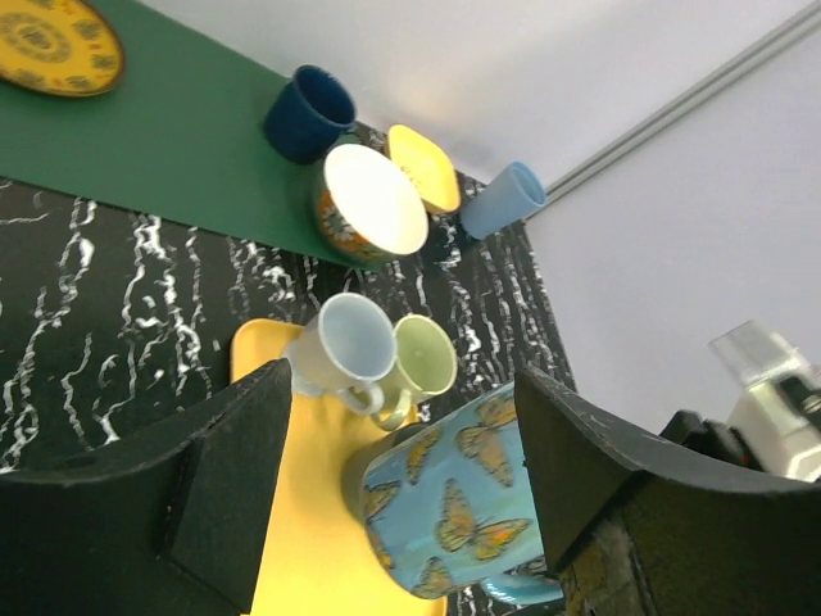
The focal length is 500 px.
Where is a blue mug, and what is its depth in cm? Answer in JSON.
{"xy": [312, 112], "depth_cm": 57.2}
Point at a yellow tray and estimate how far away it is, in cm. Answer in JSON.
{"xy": [321, 567], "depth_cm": 43.9}
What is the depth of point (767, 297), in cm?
74.6
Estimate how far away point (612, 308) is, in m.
0.924
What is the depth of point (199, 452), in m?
0.082
